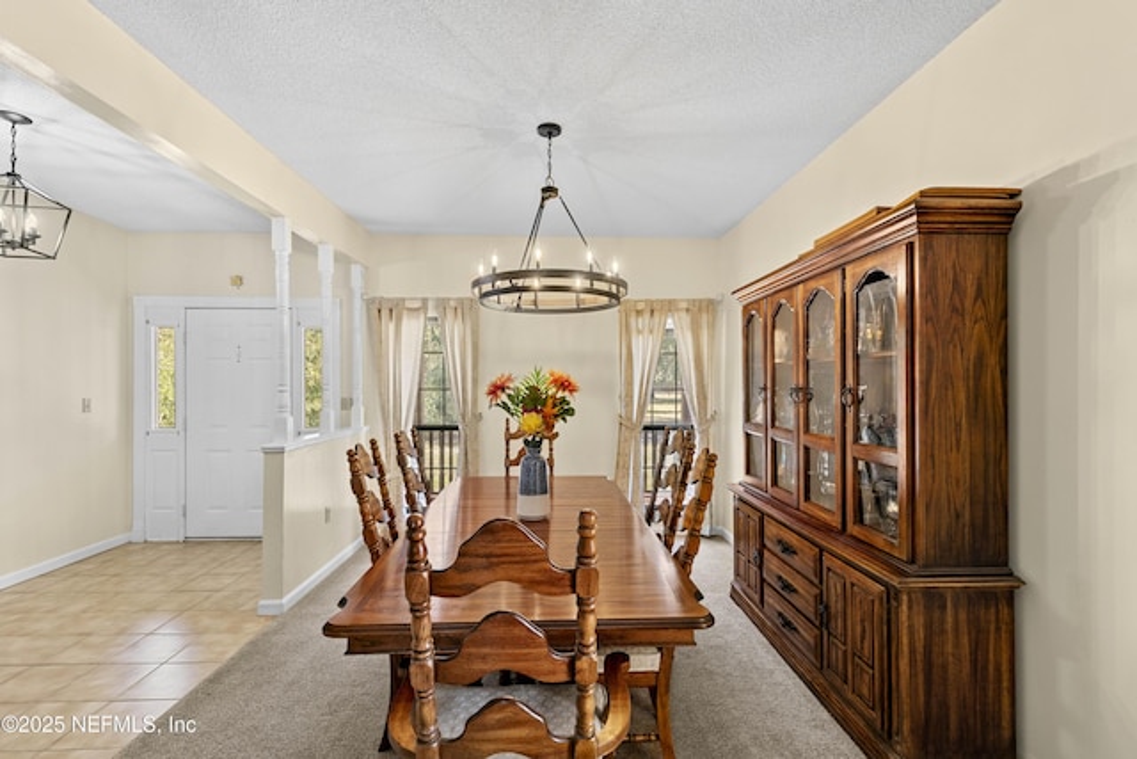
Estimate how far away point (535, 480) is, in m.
2.764
